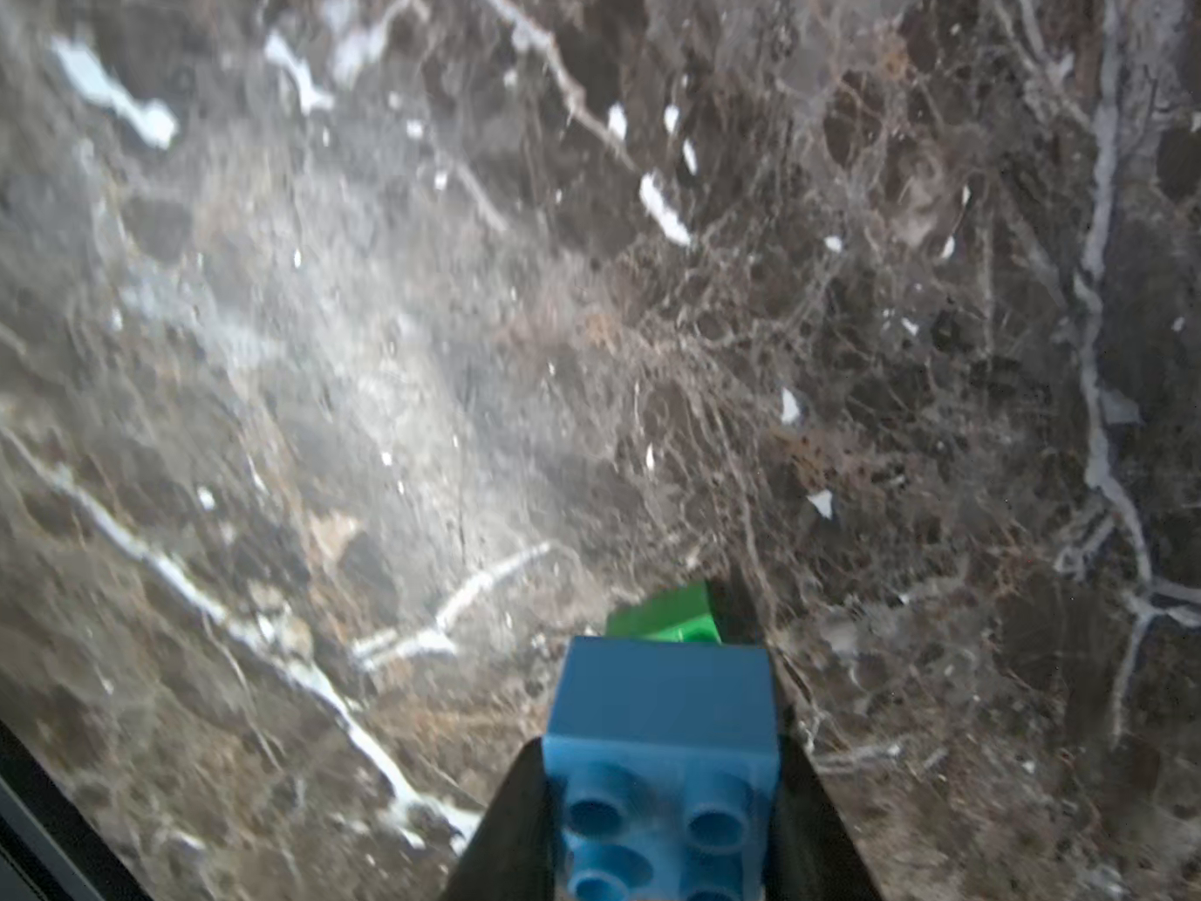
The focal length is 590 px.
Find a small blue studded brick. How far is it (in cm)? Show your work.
Pixel: (660, 743)
Endpoints: (546, 770), (775, 788)
Size in the image = sqrt((775 - 546)**2 + (788 - 770)**2) = 230 px
Real size ~ 3.2 cm
Depth = focal length * real size / size in the image = 590 * 3.2 / 230 = 8.2 cm
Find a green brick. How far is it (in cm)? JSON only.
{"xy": [672, 617], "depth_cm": 16.4}
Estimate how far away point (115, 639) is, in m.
0.177
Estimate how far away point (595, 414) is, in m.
0.162
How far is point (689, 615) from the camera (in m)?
0.162
